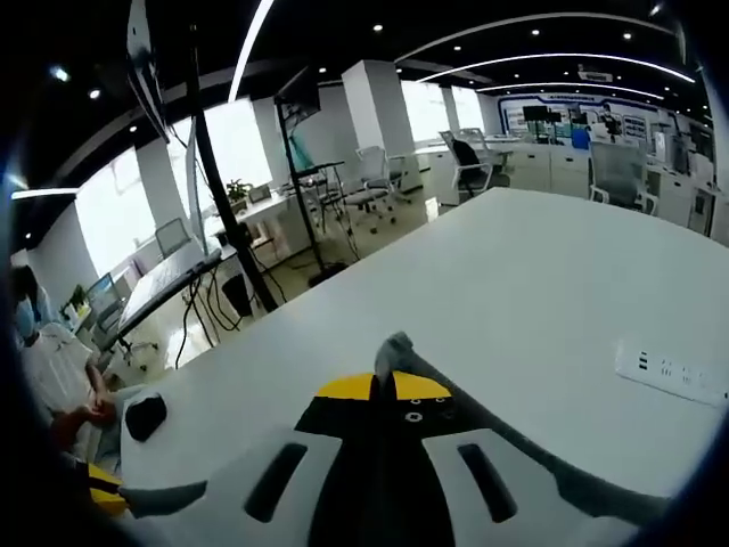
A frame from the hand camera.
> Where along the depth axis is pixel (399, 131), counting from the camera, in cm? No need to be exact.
about 373 centimetres
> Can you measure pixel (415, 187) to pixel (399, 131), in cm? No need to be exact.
about 106 centimetres
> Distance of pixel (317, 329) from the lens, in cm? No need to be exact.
about 32 centimetres
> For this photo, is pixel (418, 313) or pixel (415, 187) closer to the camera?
pixel (418, 313)
